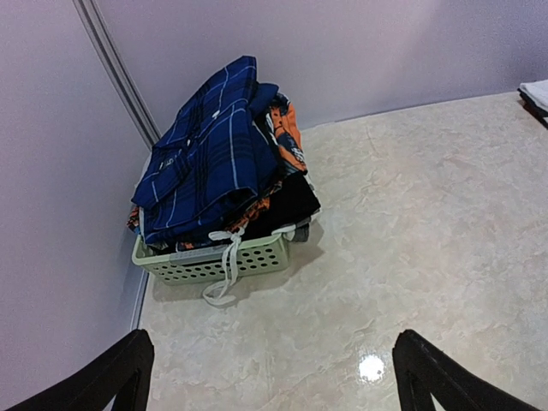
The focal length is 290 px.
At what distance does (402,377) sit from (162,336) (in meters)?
0.36

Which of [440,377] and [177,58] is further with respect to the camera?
[177,58]

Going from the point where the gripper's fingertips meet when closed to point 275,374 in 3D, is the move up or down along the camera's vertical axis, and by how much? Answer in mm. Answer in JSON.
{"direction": "down", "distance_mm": 144}

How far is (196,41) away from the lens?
1.642 ft

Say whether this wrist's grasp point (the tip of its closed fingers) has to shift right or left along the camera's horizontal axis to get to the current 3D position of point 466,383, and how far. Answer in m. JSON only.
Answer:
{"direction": "right", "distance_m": 0.051}

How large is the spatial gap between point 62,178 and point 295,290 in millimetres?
365

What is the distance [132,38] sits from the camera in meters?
0.48

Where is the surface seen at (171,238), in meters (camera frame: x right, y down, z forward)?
(-0.128, 0.048, 0.356)

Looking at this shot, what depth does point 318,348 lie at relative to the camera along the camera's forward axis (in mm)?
301

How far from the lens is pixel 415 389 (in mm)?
77

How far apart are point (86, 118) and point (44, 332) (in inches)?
13.62

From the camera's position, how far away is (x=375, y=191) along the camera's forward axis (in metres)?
0.45

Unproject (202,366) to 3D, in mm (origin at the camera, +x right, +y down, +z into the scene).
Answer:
(-86, 205, 316)

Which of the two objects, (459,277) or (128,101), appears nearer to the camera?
(459,277)

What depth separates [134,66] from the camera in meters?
0.52

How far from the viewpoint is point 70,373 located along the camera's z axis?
26.4 cm

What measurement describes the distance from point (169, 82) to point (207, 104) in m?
0.20

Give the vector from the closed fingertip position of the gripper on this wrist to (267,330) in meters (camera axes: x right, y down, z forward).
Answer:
(-0.006, 0.105, 0.241)

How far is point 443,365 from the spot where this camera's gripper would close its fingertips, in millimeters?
57

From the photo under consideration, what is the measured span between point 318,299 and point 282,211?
12.1cm

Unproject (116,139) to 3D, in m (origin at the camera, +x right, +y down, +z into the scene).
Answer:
(-0.303, -0.120, 0.504)

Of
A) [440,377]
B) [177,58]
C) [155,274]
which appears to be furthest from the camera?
[177,58]

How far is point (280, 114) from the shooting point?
40.8 cm

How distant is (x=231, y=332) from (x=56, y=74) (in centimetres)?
46.8

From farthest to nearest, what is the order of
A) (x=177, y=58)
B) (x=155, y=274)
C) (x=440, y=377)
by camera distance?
1. (x=177, y=58)
2. (x=155, y=274)
3. (x=440, y=377)

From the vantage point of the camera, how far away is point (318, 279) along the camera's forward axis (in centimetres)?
36.6

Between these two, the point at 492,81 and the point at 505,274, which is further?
the point at 492,81
